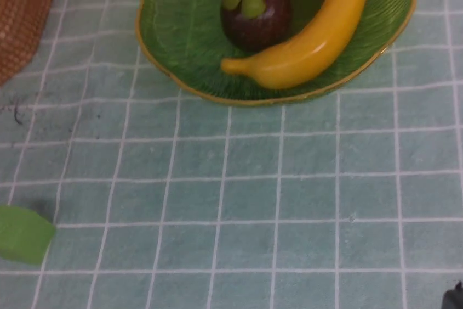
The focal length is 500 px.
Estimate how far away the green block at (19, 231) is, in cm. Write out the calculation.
Physical size: about 4.6 cm
Edge pixels: (7, 259), (29, 209)
Size in the image = sqrt((29 - 7)^2 + (259 - 209)^2) = 55 px
Depth = focal length * physical size / size in the image = 500 * 4.6 / 55 = 41.8 cm
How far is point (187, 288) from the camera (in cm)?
38.3
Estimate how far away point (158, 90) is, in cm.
46.6
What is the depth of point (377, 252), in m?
0.371
